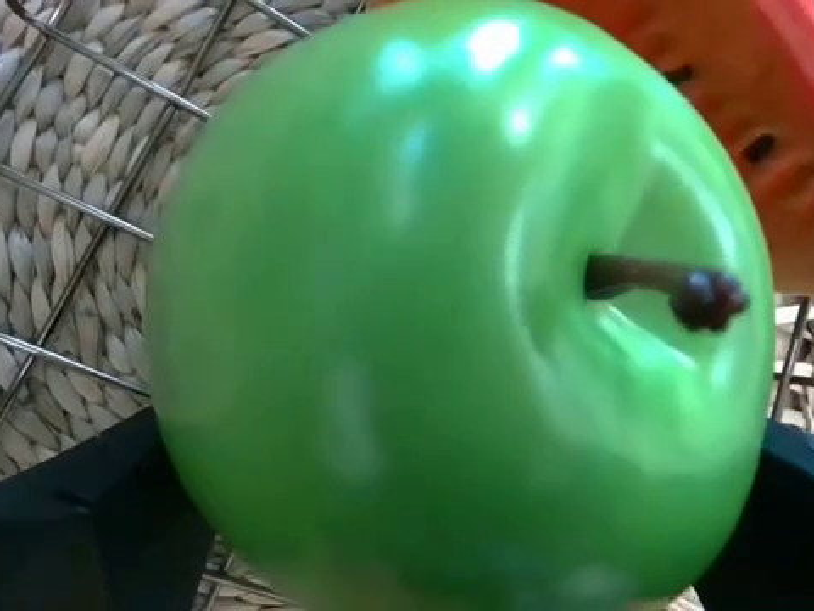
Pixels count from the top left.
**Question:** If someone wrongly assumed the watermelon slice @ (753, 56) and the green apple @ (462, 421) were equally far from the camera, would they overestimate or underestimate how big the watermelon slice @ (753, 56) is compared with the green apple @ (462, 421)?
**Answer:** underestimate

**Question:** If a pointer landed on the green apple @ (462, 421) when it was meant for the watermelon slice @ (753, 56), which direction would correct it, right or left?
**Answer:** right

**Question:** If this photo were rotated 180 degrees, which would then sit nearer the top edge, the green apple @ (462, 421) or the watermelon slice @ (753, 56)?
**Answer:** the green apple

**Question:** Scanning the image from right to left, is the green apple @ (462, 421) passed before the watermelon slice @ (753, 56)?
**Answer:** no

